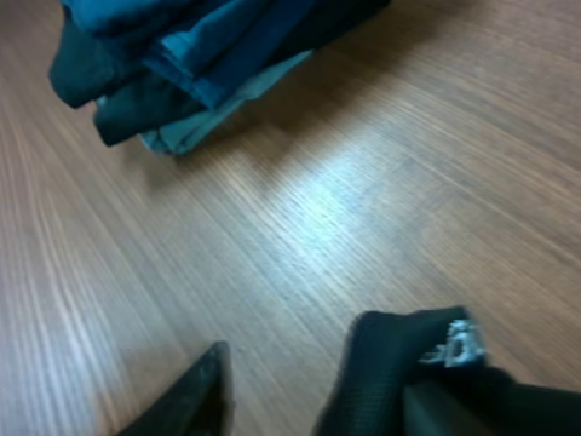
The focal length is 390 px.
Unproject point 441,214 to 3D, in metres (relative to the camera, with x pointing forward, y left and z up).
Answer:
(0.221, -0.087, 0.002)

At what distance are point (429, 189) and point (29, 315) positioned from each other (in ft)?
0.965

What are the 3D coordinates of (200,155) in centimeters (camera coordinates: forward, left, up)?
(30.7, 6.9, 4.8)

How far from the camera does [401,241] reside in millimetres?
222

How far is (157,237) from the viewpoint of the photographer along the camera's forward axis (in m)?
0.285

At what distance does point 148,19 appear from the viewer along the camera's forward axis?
0.240 meters

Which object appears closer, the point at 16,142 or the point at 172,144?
the point at 172,144

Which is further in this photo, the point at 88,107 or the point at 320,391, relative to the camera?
the point at 88,107

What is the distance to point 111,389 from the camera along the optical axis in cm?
24.5

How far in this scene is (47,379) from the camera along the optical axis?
10.40 inches

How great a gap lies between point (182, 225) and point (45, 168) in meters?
0.177

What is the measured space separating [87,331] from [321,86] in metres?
0.239

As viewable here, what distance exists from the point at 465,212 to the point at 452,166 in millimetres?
32

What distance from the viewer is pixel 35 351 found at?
10.95 inches

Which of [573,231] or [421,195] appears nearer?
[573,231]

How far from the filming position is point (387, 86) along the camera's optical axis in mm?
275

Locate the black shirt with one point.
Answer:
(413, 365)

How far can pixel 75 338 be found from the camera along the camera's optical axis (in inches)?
10.67
